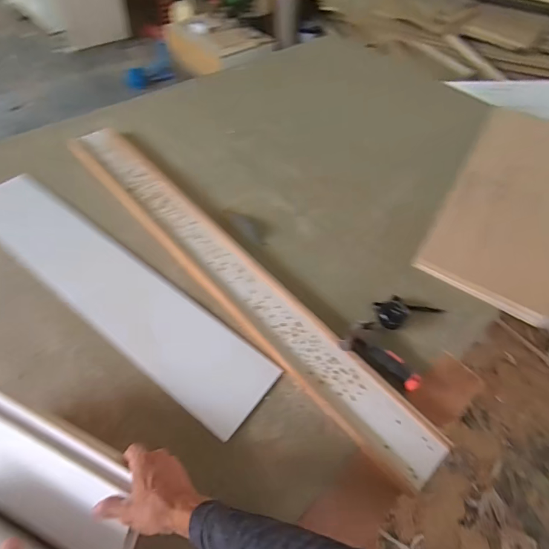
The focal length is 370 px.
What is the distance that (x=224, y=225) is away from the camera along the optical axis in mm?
883

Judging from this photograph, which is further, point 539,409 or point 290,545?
point 539,409

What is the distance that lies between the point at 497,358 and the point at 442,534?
2.313ft

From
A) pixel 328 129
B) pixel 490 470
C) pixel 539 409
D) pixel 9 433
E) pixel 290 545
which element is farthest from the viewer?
pixel 539 409

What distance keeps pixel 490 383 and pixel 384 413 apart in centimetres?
110.9

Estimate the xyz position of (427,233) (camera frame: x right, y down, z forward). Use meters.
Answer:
(0.387, -0.104, 0.930)

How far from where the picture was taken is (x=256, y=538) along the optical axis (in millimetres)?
382

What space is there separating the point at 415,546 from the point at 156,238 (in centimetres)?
120.8

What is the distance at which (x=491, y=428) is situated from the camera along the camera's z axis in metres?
1.382

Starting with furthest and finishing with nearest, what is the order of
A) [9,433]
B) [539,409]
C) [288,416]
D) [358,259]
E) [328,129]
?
[539,409] > [328,129] > [358,259] > [288,416] > [9,433]

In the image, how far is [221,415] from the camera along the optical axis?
2.034 ft

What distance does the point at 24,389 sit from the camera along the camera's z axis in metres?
0.616

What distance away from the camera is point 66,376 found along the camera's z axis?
64.3cm

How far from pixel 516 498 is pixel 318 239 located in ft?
3.840

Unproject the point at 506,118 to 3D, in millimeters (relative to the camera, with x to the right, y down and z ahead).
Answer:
(733, -494, 1158)

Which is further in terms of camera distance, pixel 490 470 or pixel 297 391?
pixel 490 470

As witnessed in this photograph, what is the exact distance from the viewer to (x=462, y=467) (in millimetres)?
1322

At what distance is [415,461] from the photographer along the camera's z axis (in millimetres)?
604

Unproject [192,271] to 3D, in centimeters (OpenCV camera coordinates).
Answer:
(-17.7, -0.7, 79.3)

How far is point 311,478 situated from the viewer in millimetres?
607

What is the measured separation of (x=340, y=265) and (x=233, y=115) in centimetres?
71.8

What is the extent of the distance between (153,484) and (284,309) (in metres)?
0.395

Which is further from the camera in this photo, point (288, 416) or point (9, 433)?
point (288, 416)
